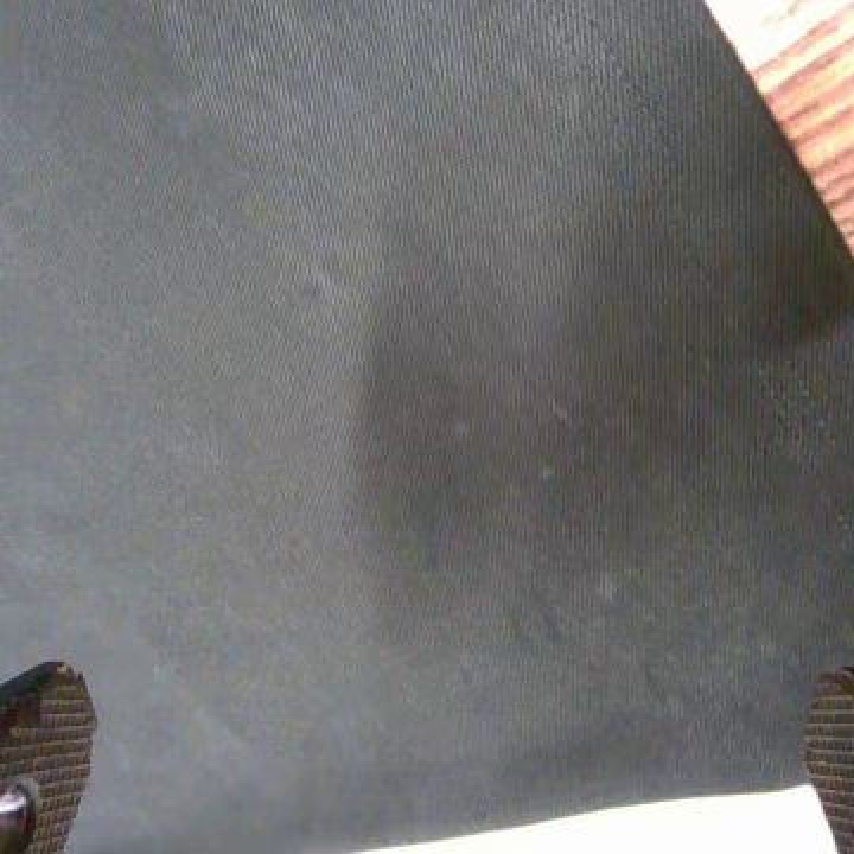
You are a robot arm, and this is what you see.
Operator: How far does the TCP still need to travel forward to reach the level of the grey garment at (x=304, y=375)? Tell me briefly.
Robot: Estimated 8 centimetres.
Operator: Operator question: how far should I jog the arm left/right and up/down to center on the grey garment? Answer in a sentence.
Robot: Move the gripper 3 centimetres to the left and 1 centimetre up.
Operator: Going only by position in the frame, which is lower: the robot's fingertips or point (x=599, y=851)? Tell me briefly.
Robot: In the frame, point (x=599, y=851) appears lower than the robot's fingertips.
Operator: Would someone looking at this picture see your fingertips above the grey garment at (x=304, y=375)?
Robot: No.
